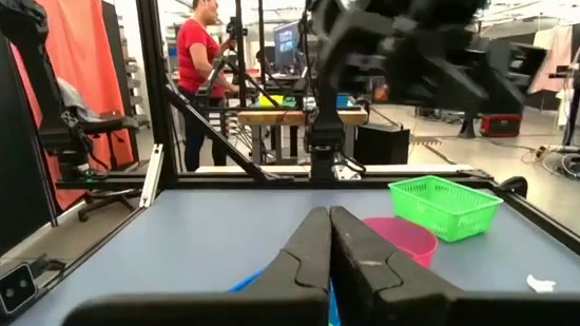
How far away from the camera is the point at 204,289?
430 mm

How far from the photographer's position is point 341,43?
10.28 inches

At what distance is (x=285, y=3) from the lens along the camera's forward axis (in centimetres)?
345.8

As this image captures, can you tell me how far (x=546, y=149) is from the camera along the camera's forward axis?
354.0 cm

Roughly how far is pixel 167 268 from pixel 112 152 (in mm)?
2869

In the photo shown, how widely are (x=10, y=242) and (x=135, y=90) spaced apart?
2080 millimetres

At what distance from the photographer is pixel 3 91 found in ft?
7.238

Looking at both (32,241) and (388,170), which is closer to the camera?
(388,170)

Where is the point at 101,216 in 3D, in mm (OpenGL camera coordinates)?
(-1580, -452, -2868)

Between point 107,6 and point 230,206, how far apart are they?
10.975 ft

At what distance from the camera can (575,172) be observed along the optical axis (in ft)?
10.497

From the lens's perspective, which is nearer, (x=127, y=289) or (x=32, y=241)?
(x=127, y=289)

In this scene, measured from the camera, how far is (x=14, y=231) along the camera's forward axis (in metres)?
2.227

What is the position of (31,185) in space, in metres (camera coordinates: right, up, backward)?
(-1.823, -0.157, -2.406)

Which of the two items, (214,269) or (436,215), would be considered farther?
(436,215)

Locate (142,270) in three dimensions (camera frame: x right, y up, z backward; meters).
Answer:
(-0.206, -0.151, -0.476)

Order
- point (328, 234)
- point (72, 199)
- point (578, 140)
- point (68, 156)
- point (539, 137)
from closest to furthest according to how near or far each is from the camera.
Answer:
point (328, 234), point (68, 156), point (72, 199), point (578, 140), point (539, 137)

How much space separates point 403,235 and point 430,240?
49mm

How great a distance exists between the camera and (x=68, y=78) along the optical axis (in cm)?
263.8

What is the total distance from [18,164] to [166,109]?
2.201 meters

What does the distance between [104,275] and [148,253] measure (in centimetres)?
6.8

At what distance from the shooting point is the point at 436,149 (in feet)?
11.564

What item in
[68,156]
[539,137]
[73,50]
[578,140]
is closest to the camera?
[68,156]
